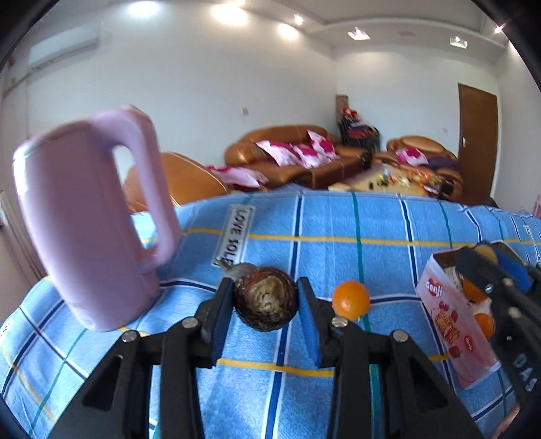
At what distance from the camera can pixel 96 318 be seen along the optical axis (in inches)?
6.01

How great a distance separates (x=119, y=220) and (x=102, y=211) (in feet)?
0.076

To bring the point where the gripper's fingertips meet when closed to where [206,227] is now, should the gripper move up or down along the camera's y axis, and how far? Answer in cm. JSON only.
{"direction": "up", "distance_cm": 3.9}

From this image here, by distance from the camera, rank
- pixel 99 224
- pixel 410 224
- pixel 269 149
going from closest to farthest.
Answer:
pixel 99 224, pixel 410 224, pixel 269 149

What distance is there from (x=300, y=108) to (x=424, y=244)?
11.006 feet

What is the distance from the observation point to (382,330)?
153mm

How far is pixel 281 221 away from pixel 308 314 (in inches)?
7.38

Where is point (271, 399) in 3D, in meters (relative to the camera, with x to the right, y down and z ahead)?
(0.005, 0.122, 0.113)

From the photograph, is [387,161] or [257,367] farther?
[387,161]

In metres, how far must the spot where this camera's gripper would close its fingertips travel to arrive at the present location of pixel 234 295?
0.025

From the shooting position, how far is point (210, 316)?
8.2cm

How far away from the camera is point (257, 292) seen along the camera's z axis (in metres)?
0.105

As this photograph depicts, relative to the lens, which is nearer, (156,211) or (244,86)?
(156,211)

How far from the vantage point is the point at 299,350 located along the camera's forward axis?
15.2 centimetres

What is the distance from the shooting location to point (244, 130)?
2387 mm

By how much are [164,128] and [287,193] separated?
201.1 cm

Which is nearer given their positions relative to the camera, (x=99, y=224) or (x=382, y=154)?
(x=99, y=224)

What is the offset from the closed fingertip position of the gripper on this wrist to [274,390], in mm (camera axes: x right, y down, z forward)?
(8, 83, -11)

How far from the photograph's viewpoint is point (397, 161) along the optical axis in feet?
8.252

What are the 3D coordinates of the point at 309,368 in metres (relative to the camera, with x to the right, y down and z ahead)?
(0.036, 0.109, 0.135)

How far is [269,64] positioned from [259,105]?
0.733 m

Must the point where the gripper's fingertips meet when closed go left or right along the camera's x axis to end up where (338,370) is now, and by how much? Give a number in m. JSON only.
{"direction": "right", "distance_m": 0.025}

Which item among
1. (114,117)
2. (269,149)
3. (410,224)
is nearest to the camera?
(114,117)

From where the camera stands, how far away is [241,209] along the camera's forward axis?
28.5cm

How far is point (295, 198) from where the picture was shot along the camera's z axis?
288 millimetres

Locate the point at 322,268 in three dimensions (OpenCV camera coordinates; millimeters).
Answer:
(64, 42, 222)

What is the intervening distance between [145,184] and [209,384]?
0.174 meters
